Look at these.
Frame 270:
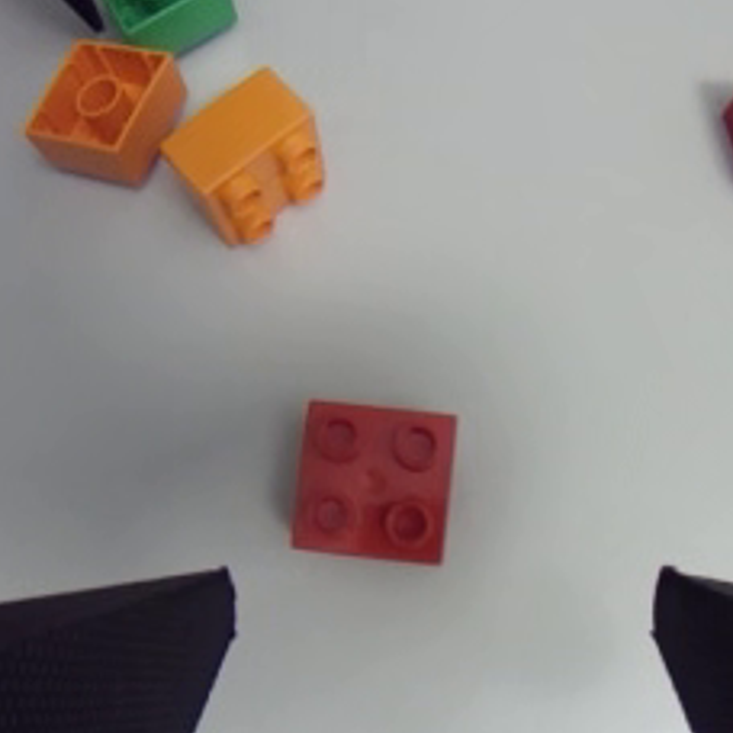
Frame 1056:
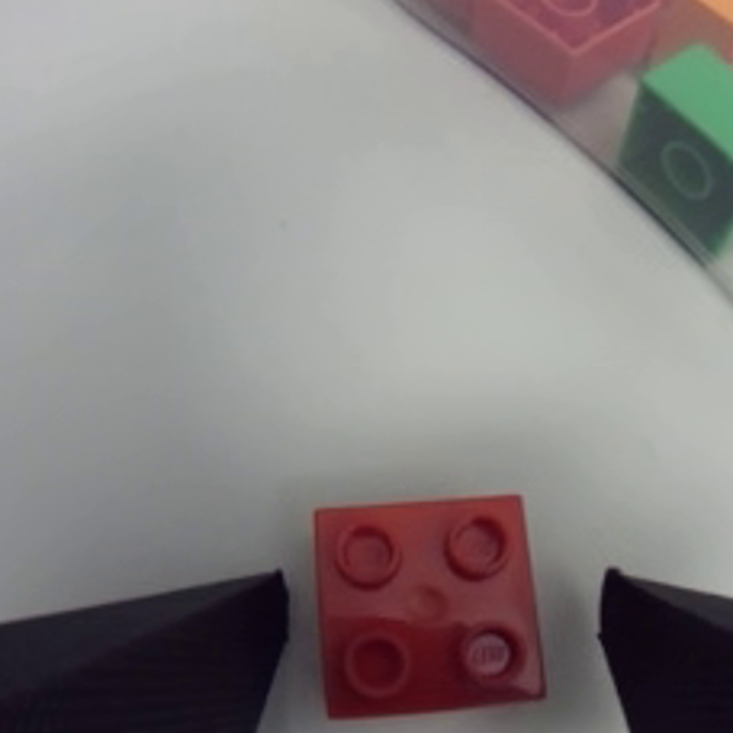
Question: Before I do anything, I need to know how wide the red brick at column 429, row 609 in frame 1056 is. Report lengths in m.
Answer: About 0.032 meters

